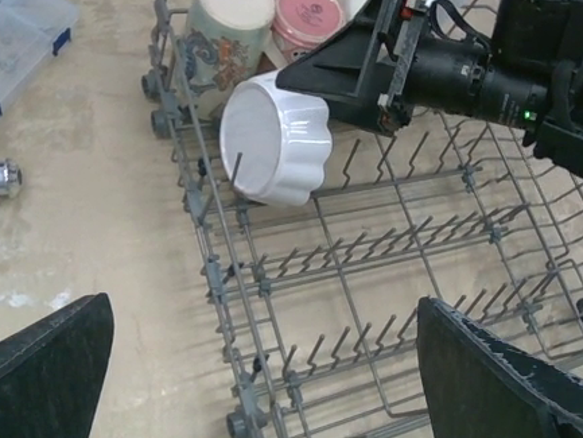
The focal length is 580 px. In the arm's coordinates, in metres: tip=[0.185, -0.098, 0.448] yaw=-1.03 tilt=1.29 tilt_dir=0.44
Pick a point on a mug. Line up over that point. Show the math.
Mug: pixel (234, 6)
Going straight down, the gripper lands at: (130, 433)
Gap right in the picture ≈ 0.039 m
Gap up in the picture ≈ 0.356 m
Picture right, in the arm's axes = (cos(yaw), sin(yaw)) = (cos(-1.03), sin(-1.03)) = (0.515, -0.857)
Picture up, in the arm's axes = (-sin(yaw), cos(yaw)) = (0.857, 0.515)
Move = gap right × picture right + gap up × picture up = 0.039 × (0.515, -0.857) + 0.356 × (0.857, 0.515) = (0.325, 0.150) m
New position = tip + move = (0.185, -0.098) + (0.325, 0.150) = (0.510, 0.052) m
Distance to move = √(0.325² + 0.150²) = 0.358 m
Lined up already (within 0.02 m)? 0.358 ≥ 0.02, so no
